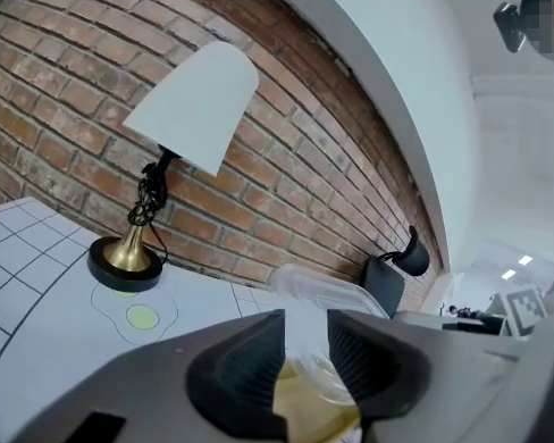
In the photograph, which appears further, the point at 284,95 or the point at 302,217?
the point at 302,217

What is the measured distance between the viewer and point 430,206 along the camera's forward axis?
0.73 m

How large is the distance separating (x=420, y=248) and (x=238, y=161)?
73.7 cm

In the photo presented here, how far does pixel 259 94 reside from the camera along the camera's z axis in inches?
13.87

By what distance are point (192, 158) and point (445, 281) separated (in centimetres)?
280.5

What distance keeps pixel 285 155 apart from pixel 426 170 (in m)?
0.61

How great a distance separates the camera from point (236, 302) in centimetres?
34.6

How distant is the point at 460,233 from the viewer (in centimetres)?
116.4

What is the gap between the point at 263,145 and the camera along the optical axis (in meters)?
0.39

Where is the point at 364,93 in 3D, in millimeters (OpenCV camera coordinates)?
(284, -441, 459)

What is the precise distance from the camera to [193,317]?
246 mm

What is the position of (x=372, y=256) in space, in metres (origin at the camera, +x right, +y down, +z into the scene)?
(0.343, 0.125, 0.549)

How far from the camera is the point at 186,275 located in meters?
0.34

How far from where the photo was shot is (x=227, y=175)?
1.238ft

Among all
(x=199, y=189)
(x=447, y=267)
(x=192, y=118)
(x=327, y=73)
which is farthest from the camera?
(x=447, y=267)

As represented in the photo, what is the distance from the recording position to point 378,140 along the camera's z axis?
541 millimetres

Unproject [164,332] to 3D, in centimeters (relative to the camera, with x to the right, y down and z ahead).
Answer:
(-15.6, 14.6, 18.9)

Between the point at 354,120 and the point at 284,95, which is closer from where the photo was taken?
the point at 284,95

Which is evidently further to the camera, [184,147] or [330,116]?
[330,116]

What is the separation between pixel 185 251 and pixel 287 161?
1.078 ft

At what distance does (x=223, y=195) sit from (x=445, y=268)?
2.63 m

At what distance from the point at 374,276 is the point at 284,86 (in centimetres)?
66.0

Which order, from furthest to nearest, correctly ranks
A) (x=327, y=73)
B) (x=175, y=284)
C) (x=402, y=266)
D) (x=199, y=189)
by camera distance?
(x=402, y=266) → (x=327, y=73) → (x=199, y=189) → (x=175, y=284)
